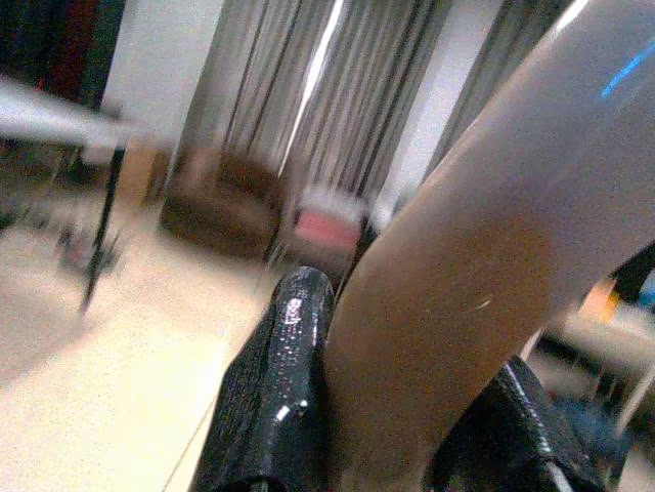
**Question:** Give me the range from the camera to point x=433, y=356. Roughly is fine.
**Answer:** roughly 54 mm

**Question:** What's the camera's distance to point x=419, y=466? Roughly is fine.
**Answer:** roughly 60 mm

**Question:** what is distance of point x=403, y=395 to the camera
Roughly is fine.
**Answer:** roughly 56 mm

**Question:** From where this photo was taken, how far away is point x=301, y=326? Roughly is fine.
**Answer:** roughly 65 mm

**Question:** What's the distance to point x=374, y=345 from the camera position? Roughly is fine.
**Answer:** roughly 56 mm

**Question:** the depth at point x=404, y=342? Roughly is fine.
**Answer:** roughly 54 mm

